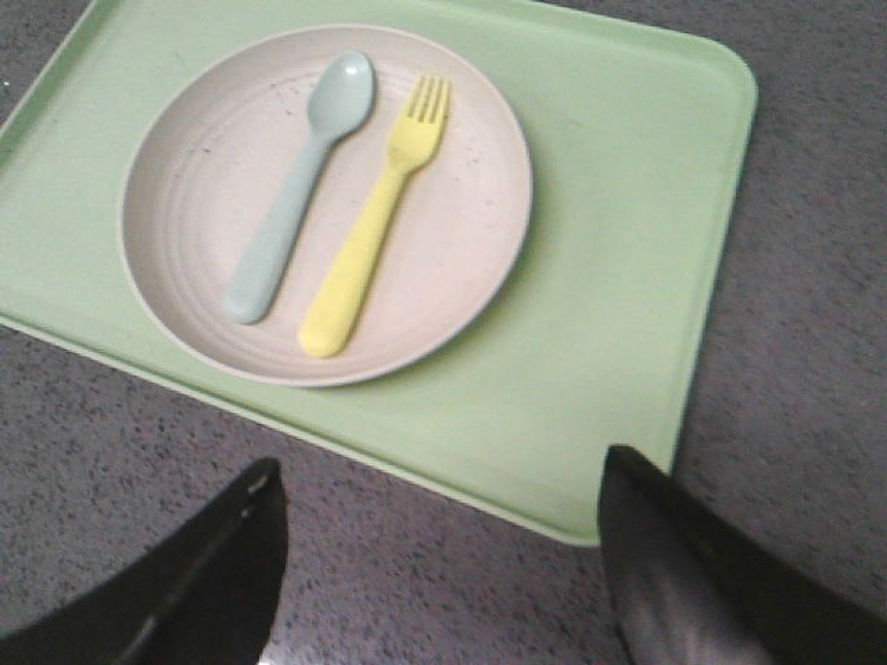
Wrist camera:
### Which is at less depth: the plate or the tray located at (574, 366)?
Pretty sure it's the tray.

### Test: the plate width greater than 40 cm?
nope

